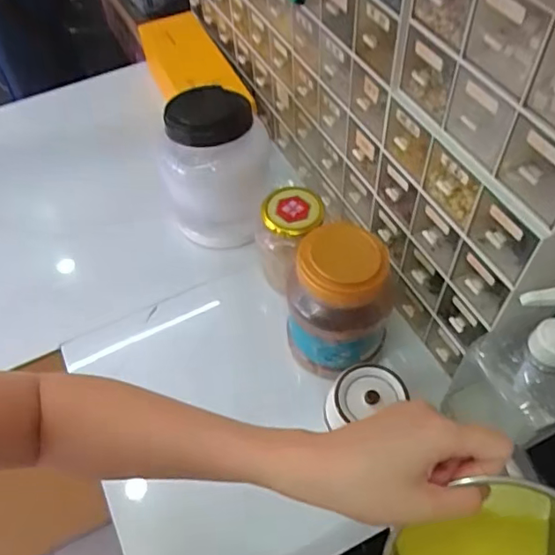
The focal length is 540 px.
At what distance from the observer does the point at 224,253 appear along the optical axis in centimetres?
89.8

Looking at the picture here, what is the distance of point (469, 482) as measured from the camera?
12.82 inches

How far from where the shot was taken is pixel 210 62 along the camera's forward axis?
1.122 m

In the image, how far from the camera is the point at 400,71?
22.36 inches

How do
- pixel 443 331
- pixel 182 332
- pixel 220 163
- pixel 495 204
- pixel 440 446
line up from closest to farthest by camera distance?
pixel 440 446
pixel 495 204
pixel 443 331
pixel 220 163
pixel 182 332

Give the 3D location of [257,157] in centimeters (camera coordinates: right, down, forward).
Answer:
(-2.8, -17.0, 76.4)

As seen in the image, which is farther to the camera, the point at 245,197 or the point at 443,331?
the point at 245,197

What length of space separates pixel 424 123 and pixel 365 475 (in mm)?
375

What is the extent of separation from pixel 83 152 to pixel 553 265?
0.869m

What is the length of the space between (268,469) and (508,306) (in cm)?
33.9

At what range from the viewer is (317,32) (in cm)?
69.3

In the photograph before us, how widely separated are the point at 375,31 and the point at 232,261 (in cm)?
43.8

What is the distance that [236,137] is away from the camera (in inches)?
29.08

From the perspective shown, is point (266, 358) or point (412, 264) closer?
point (412, 264)

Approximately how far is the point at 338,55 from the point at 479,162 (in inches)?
9.81

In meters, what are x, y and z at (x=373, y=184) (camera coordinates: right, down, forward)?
(0.128, -0.125, 0.726)

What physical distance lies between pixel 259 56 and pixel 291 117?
11.2 cm

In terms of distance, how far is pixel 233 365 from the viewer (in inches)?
33.95

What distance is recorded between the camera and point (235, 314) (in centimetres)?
82.5

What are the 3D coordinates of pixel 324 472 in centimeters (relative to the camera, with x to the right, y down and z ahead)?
(2.8, 11.6, 32.1)

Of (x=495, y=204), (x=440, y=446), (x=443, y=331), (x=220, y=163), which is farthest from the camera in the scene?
(x=220, y=163)

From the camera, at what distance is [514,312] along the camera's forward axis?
55.4 cm
